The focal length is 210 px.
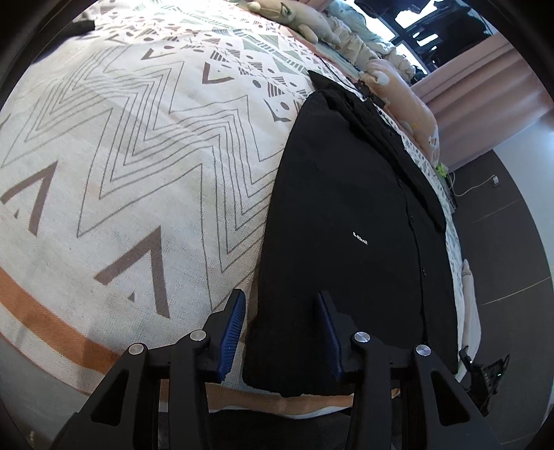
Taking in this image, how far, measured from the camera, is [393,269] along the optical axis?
197mm

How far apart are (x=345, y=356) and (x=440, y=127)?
1.993 metres

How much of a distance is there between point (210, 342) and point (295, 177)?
13.0cm

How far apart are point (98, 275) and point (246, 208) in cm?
9.3

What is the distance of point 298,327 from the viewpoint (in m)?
0.111

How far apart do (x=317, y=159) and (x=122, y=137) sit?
0.164m

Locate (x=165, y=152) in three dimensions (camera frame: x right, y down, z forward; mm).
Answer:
(-68, -53, 109)

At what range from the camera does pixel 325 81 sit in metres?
0.343

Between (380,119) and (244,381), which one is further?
(380,119)

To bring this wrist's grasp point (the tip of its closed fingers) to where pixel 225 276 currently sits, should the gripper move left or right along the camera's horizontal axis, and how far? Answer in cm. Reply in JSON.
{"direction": "left", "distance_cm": 2.7}

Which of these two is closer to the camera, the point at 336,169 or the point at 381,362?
the point at 381,362

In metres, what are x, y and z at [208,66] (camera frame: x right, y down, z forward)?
(-0.075, -0.188, 0.164)

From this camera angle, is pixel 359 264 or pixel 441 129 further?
pixel 441 129

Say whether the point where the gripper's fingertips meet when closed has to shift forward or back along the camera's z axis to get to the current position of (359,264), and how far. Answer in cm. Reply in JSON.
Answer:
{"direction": "forward", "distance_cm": 3.2}

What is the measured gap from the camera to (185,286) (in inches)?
3.64

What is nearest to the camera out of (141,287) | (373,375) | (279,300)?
(373,375)

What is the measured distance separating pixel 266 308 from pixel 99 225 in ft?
0.312

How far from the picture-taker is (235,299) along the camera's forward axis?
9.8 cm

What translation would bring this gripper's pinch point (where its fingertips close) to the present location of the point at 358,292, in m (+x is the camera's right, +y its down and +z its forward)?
(0.063, 0.006, 0.022)

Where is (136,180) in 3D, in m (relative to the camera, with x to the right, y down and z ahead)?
(-0.076, -0.032, 0.093)

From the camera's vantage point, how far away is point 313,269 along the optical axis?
134 millimetres

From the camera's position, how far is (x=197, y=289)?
0.313 feet

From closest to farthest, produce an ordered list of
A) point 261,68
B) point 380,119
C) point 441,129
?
1. point 261,68
2. point 380,119
3. point 441,129

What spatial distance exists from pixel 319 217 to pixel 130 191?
0.126 metres

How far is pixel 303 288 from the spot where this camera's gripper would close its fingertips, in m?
0.018

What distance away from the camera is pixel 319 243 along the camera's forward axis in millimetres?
145

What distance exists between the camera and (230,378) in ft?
0.298
